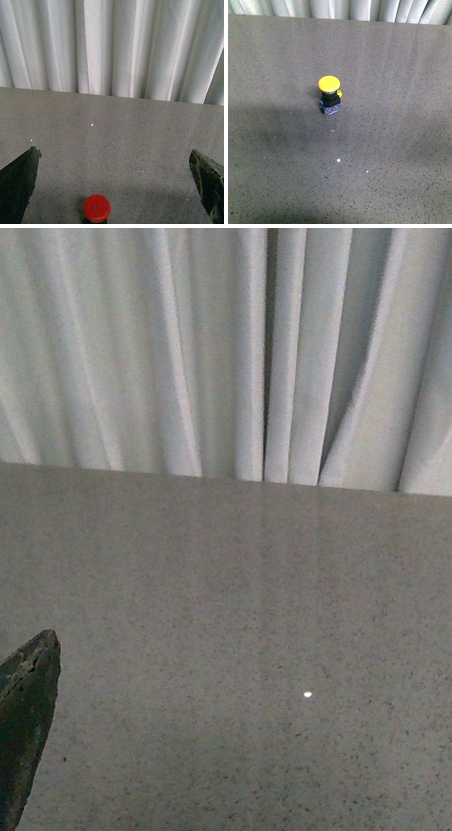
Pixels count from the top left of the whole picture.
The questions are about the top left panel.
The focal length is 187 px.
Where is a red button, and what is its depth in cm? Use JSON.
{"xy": [97, 208], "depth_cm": 25.6}
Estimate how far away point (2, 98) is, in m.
0.692
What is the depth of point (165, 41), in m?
0.576
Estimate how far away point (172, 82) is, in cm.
65.7
